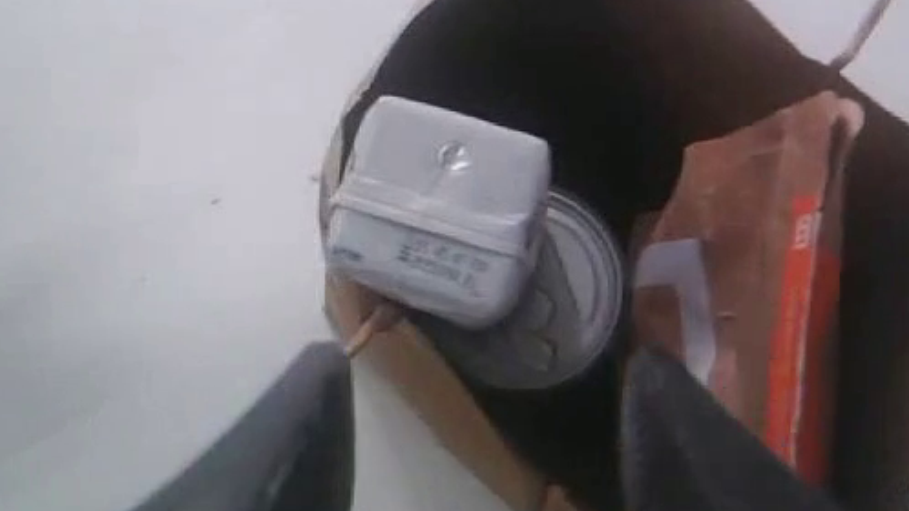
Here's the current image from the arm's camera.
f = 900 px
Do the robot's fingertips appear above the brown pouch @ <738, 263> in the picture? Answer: no
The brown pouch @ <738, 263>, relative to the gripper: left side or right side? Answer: right
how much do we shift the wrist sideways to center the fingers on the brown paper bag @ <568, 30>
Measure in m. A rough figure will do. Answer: 0.04 m right
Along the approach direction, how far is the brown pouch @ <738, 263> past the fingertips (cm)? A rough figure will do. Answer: 13 cm
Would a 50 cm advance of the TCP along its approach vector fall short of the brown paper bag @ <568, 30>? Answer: no
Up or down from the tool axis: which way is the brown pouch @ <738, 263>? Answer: down
